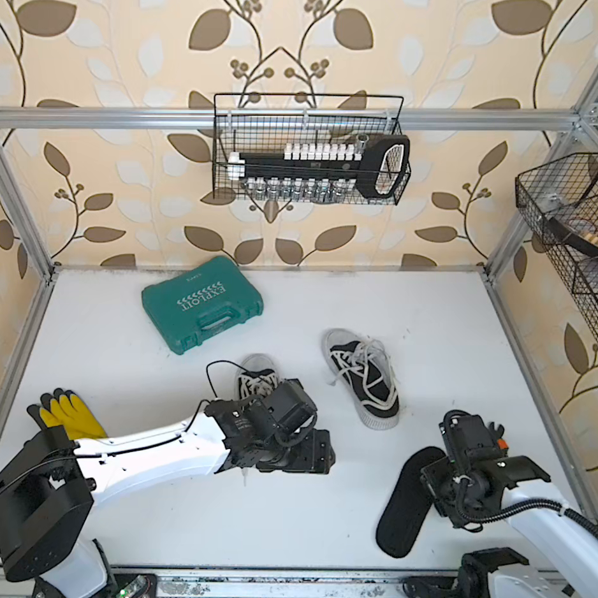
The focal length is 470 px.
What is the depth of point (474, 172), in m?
1.053
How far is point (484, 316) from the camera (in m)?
1.147
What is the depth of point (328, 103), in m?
0.921
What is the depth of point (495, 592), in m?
0.631
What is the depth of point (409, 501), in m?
0.852
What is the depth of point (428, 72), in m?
0.879
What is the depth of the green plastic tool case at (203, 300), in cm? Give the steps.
True span ≈ 24.9 cm
Edges: (158, 322), (248, 277)
Span in pixels = √((248 - 158)² + (322 - 277)²) = 101 px
Depth = focal length × true span / span in pixels = 470 × 24.9 / 101 = 115.9 cm
